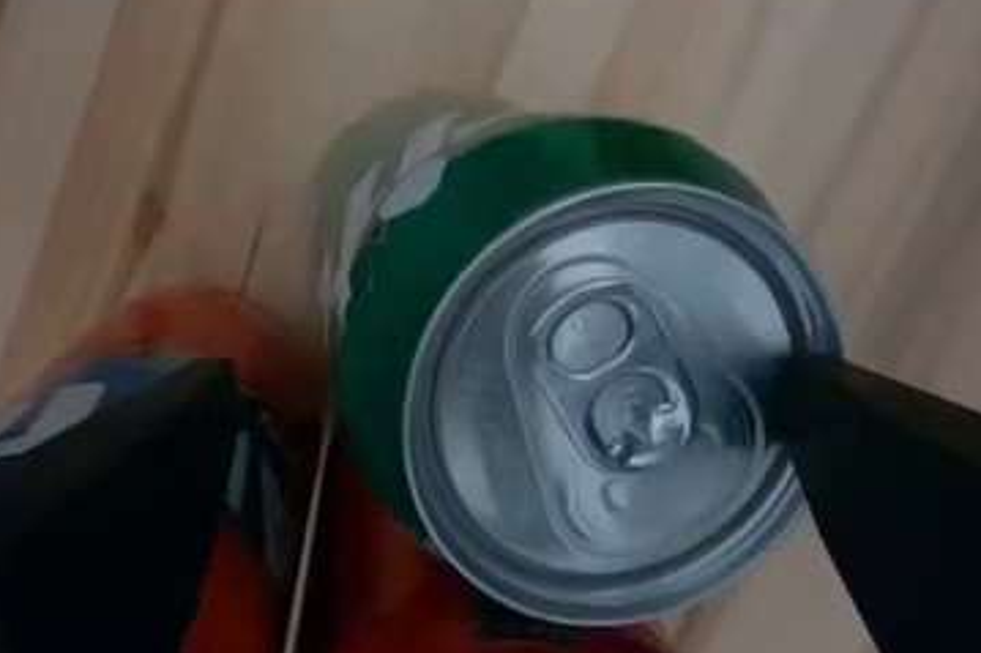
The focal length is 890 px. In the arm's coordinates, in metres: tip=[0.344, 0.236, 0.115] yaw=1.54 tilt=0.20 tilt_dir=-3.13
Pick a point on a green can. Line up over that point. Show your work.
Green can: at (594, 362)
Where the gripper would land: (503, 400)
Error right in the image ≈ 0.009 m
Error up in the image ≈ 0.007 m
Image right, in the arm's axes = (cos(yaw), sin(yaw)) = (cos(1.54), sin(1.54)) = (0.031, 1.000)
Image up, in the arm's axes = (-sin(yaw), cos(yaw)) = (-1.000, 0.031)
Move = error right * image right + error up * image up = 0.009 * (0.031, 1.000) + 0.007 * (-1.000, 0.031) = (-0.007, 0.009) m
Goal = tip + move = (0.344, 0.236) + (-0.007, 0.009) = (0.337, 0.245) m
Distance to move = sqrt((-0.007)^2 + 0.009^2) = 0.011 m
Lined up before the move (within 0.02 m)? 0.011 < 0.02, so yes
